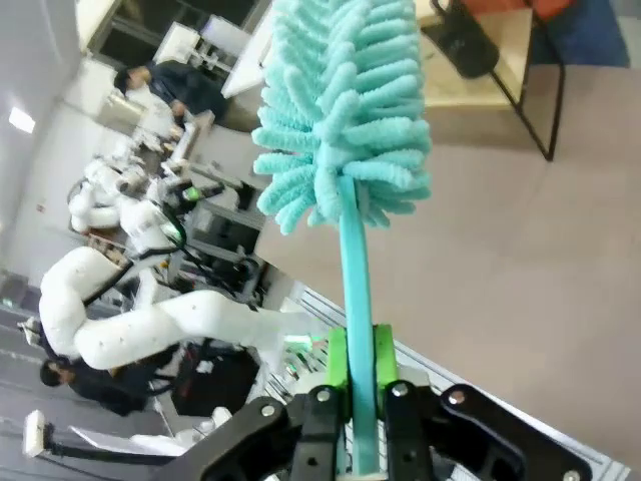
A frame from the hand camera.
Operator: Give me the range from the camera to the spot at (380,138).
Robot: 12.8 cm.
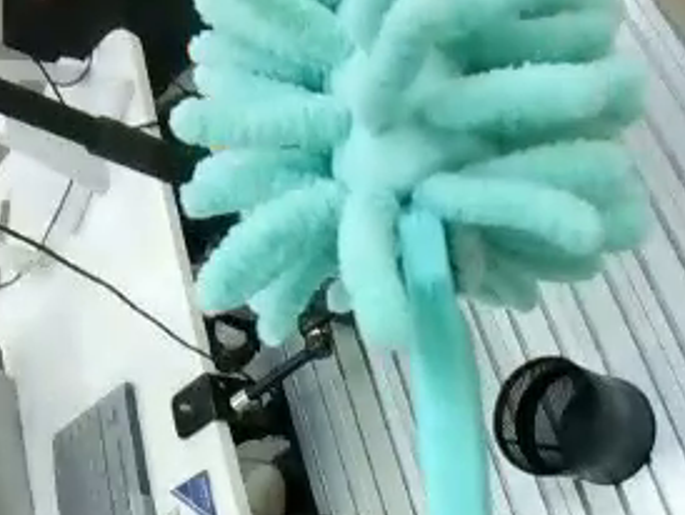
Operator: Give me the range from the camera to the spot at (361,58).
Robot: 12.9 cm.
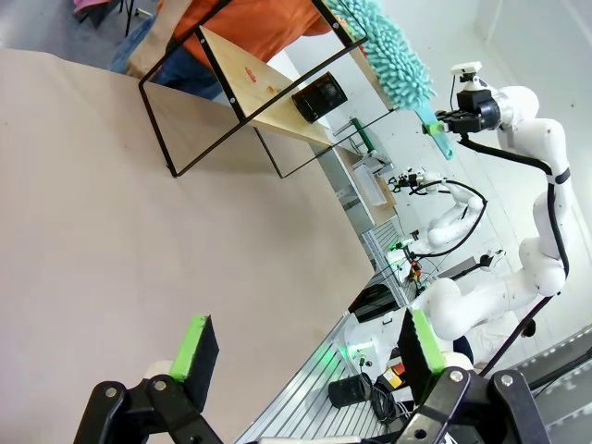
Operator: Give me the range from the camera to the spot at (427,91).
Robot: 52.1 cm.
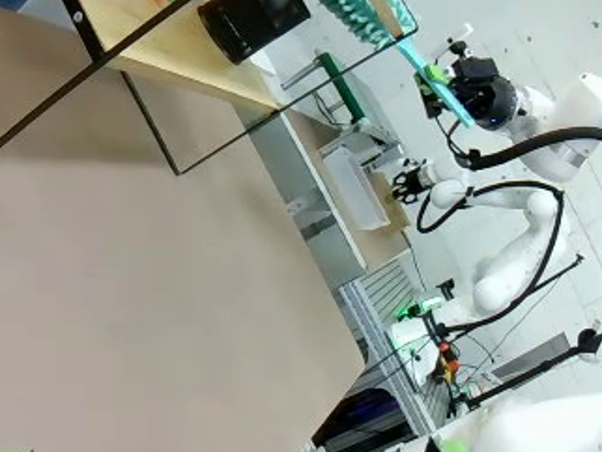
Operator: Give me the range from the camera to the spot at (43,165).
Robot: 60.2 cm.
